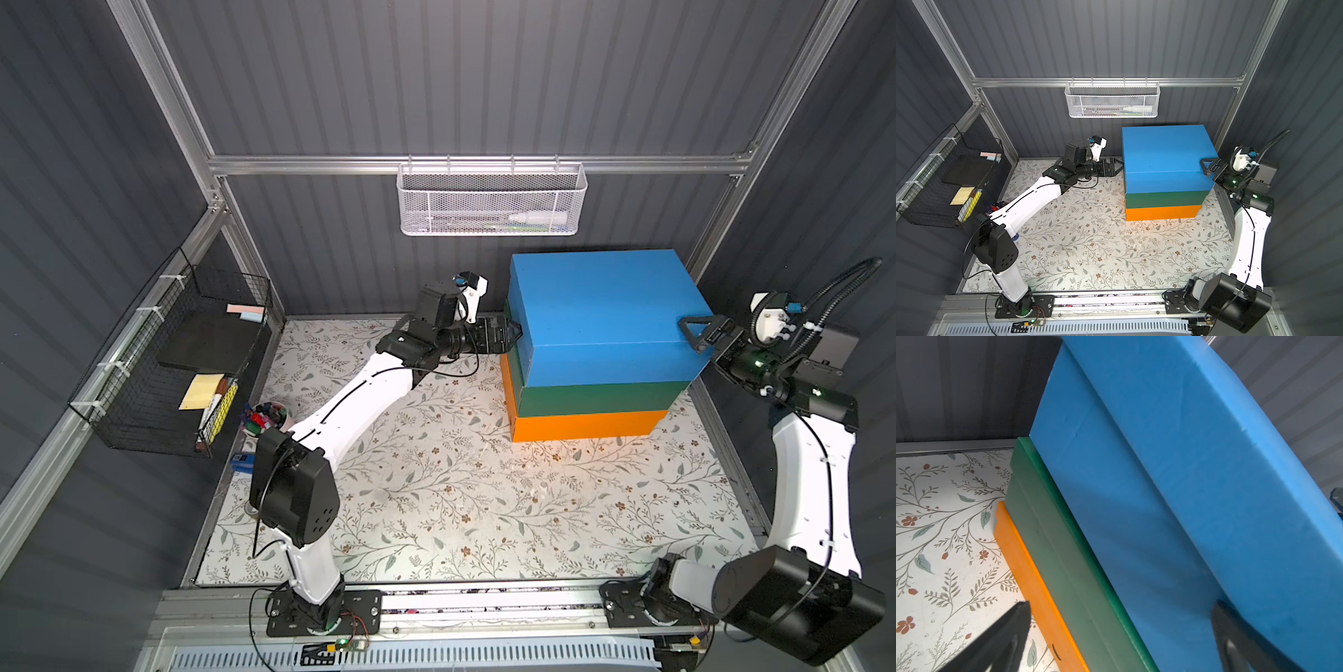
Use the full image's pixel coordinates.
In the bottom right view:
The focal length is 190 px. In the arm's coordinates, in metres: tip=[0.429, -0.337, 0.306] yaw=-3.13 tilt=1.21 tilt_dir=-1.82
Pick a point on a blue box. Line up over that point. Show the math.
Blue box: at (1170, 482)
Spot straight below the gripper: (1010, 641)
Error right in the image ≈ -0.001 m
Error up in the image ≈ 0.047 m
Image right, in the arm's axes = (cos(yaw), sin(yaw)) = (cos(-3.13), sin(-3.13)) = (-1.000, -0.012)
Image up, in the arm's axes = (-sin(yaw), cos(yaw)) = (0.012, -1.000)
Move = error right · image right + error up · image up = -0.001 · (-1.000, -0.012) + 0.047 · (0.012, -1.000) = (0.002, -0.047) m
New position = tip + move = (0.429, -0.337) + (0.002, -0.047) = (0.431, -0.384) m
Distance to move = √(0.002² + (-0.047)²) = 0.047 m
Lined up before moving (within 0.02 m)? 0.047 ≥ 0.02, so no
